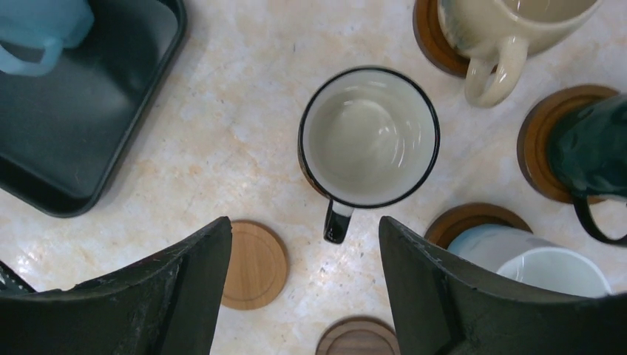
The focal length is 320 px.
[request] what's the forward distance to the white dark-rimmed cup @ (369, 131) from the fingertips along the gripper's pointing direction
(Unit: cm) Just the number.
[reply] 14.6
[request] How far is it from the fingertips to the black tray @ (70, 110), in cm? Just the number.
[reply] 29.9
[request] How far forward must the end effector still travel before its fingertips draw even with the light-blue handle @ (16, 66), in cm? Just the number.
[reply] 12.3
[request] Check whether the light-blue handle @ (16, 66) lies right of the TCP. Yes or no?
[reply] no
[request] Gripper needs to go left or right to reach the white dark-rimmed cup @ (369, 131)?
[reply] right
